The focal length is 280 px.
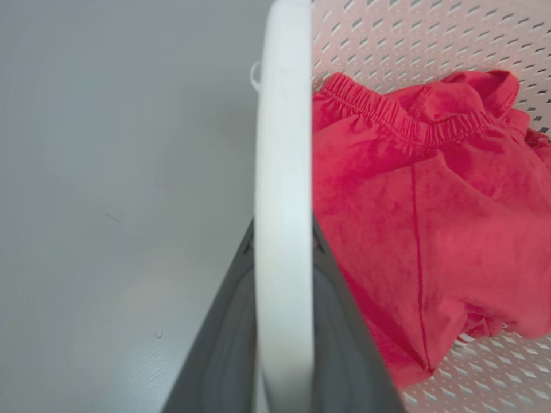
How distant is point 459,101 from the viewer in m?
0.174

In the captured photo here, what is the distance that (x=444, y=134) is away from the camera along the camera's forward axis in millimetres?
168

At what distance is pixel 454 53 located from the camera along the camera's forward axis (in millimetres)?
173

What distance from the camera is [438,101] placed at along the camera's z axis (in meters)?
0.173

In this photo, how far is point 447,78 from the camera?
189mm

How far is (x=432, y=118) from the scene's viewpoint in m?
0.171

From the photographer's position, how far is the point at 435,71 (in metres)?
0.187
